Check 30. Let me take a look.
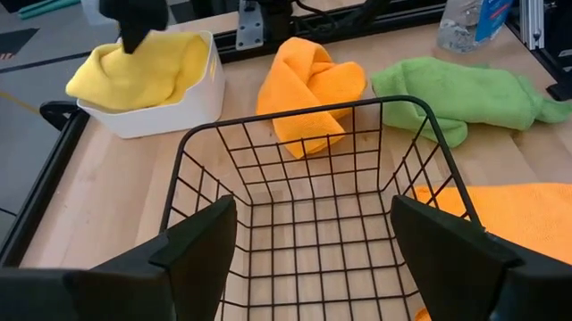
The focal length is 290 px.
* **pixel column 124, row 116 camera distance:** 422 millimetres
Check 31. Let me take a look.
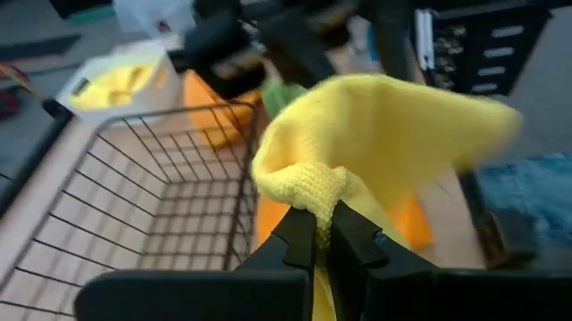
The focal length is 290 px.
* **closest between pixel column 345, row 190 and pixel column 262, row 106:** Pixel column 345, row 190
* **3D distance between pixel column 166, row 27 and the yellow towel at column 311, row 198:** 2604 millimetres
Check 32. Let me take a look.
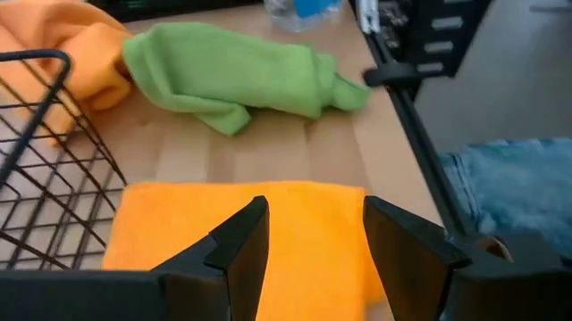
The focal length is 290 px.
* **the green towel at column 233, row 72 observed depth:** 263 millimetres
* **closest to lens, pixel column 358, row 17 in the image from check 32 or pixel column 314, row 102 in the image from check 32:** Pixel column 314, row 102 in the image from check 32
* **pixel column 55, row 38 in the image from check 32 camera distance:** 275 millimetres
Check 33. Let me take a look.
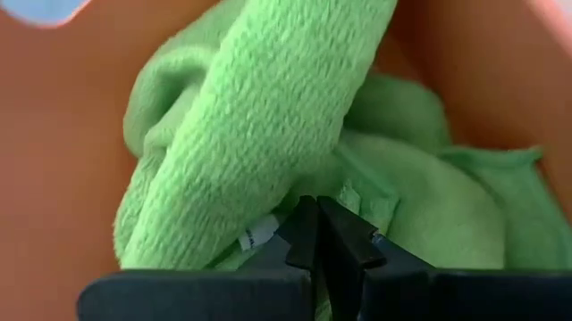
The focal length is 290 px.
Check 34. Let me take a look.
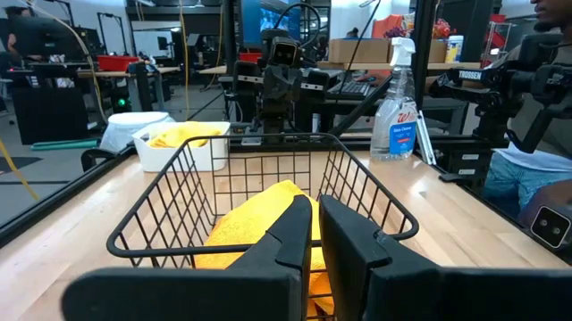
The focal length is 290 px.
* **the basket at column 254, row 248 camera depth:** 68 millimetres
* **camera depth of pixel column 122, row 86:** 4700 millimetres
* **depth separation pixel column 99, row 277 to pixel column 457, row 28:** 3032 millimetres
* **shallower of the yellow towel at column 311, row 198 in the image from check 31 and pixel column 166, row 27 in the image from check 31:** The yellow towel at column 311, row 198 in the image from check 31
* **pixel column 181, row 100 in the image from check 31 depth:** 592 millimetres
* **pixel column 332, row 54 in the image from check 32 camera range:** 351 millimetres
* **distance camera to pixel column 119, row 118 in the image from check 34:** 2387 millimetres
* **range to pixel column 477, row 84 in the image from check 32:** 1452 millimetres
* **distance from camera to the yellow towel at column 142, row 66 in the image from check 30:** 430 millimetres
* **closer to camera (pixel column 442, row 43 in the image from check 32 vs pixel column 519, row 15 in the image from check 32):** Pixel column 442, row 43 in the image from check 32
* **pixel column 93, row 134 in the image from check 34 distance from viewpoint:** 4206 millimetres
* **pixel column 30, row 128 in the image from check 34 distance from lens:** 3898 millimetres
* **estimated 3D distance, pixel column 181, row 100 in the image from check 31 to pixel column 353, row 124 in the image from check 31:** 543 millimetres
